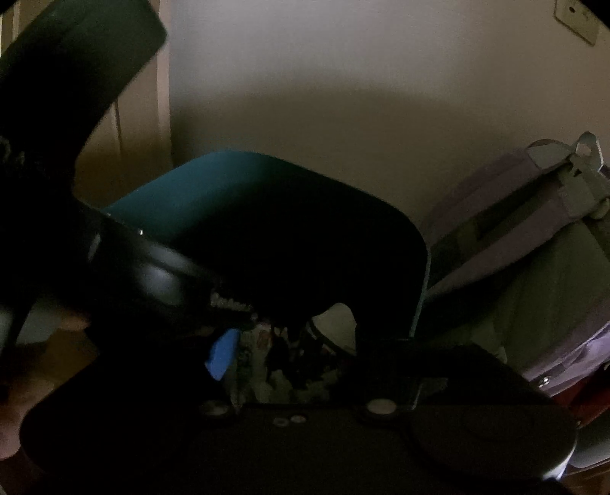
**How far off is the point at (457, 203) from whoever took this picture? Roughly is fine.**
13 inches.

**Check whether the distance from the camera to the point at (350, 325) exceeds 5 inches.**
Yep.

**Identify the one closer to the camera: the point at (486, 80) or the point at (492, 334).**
The point at (492, 334).

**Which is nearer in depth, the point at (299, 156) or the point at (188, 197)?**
The point at (188, 197).

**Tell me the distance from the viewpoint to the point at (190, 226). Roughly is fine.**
11 inches.

